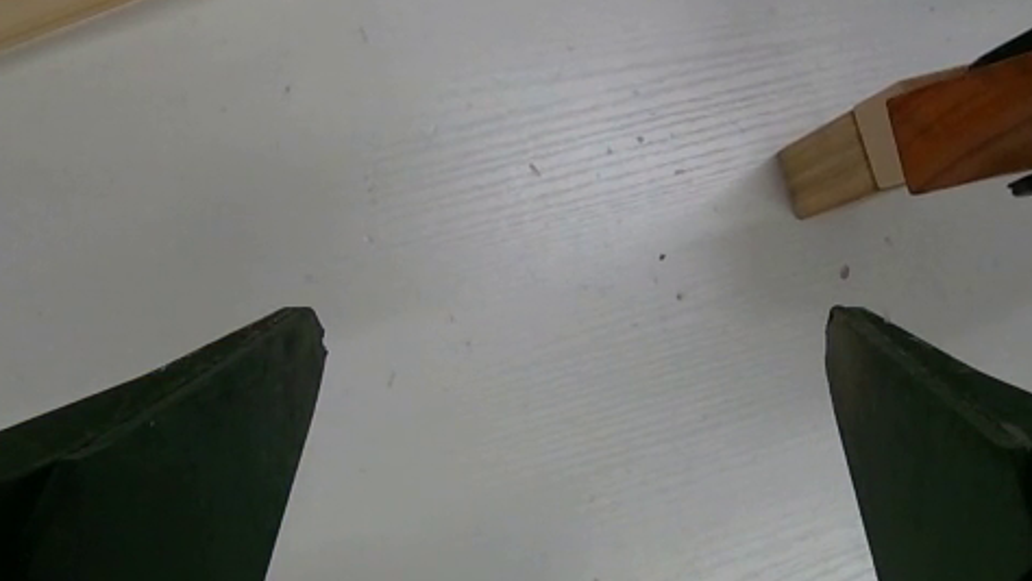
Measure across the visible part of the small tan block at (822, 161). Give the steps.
Actual size ≈ 2.9 cm
Edge pixels: (812, 132), (839, 206)
Apparent size = √((839 - 812)² + (206 - 132)²) = 79 px
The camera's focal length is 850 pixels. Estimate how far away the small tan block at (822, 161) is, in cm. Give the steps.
Depth = focal length × actual size / apparent size = 850 × 2.9 / 79 = 31.2 cm
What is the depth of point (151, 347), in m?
0.28
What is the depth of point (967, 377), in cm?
10.6
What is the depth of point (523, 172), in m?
0.32
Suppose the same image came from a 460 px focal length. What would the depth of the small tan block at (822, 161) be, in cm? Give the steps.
Depth = focal length × actual size / apparent size = 460 × 2.9 / 79 = 16.9 cm
